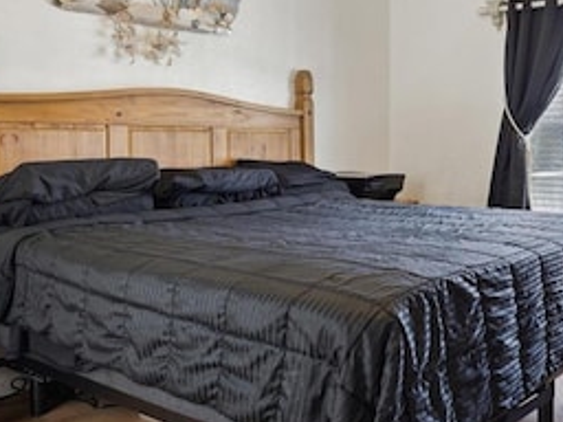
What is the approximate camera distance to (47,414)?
3.08m

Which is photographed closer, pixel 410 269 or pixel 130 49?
pixel 410 269

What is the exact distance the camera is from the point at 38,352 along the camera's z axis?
8.82 ft

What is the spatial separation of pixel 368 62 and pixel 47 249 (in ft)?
9.85

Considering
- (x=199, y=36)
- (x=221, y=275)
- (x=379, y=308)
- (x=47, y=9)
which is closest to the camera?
(x=379, y=308)

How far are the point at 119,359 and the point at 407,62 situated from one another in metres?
3.44

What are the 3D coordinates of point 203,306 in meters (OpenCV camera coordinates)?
(-0.20, 0.25, 1.94)

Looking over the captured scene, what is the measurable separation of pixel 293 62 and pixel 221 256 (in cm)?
253

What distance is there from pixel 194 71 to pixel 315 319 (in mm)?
2506

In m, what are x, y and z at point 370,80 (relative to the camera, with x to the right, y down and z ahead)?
(0.66, -0.96, 4.96)

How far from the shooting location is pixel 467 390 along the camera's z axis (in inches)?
70.8

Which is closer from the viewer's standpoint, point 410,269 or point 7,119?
point 410,269

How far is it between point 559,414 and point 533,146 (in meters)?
2.12

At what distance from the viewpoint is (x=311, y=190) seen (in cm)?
391

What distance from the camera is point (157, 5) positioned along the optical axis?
363cm

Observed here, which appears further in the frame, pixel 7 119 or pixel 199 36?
pixel 199 36

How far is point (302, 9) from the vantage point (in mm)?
4458

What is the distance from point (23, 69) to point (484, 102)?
111 inches

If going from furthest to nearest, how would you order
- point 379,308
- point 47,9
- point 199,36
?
point 199,36, point 47,9, point 379,308

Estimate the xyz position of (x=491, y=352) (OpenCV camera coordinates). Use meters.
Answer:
(0.59, 0.39, 1.90)

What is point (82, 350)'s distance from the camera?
7.79ft

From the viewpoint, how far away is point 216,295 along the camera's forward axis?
1914 mm

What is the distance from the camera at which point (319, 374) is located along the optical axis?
165 centimetres
